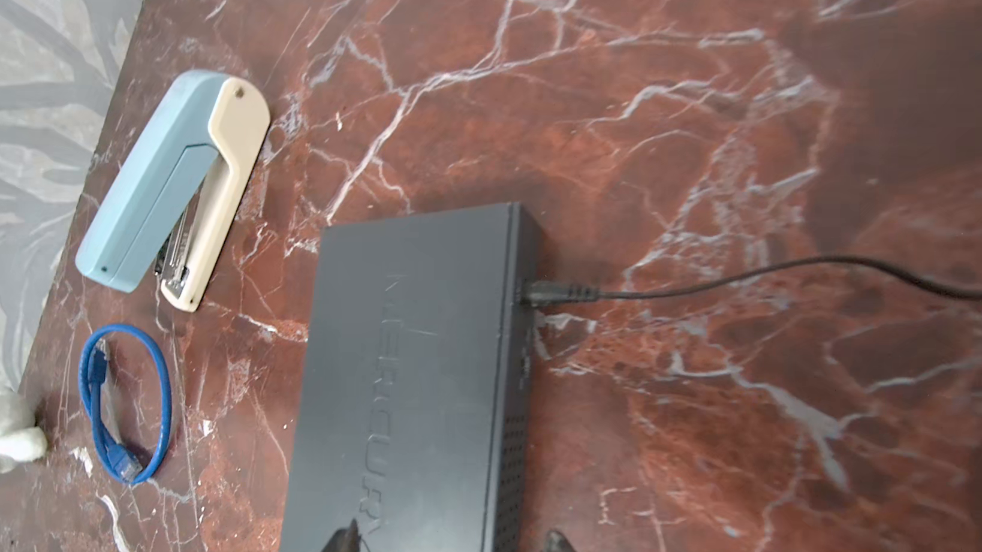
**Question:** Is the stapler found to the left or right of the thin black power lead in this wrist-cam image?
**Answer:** left

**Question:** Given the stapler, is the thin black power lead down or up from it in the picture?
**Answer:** down

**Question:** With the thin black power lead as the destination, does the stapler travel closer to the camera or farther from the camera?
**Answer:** closer

